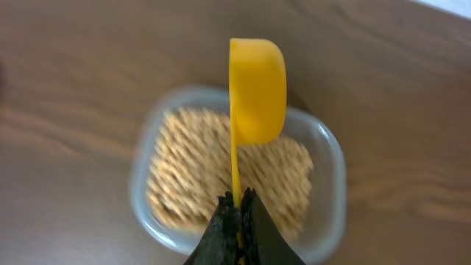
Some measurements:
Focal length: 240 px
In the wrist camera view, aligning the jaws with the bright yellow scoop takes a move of zero inches to the right and two inches up.
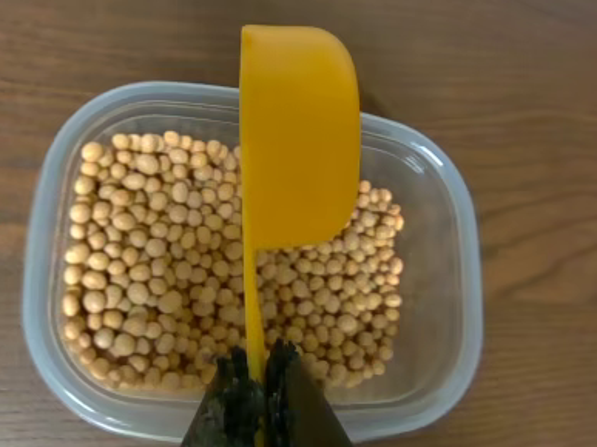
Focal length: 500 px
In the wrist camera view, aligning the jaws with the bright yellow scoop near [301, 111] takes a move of zero inches to the right and two inches up.
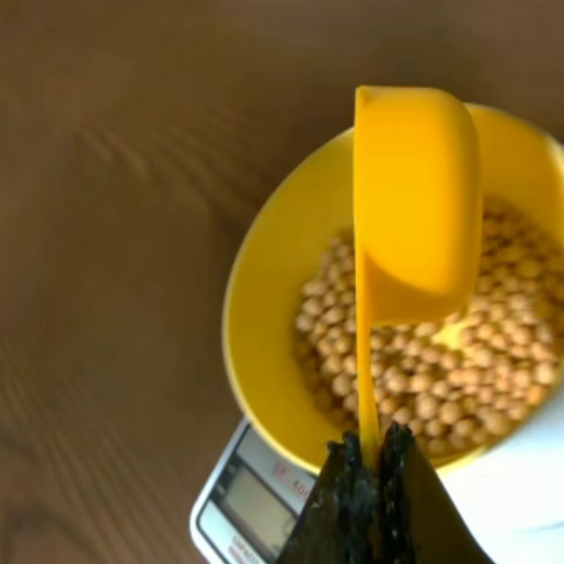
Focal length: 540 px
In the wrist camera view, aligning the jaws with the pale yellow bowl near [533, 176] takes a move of two inches to the right and one inch up.
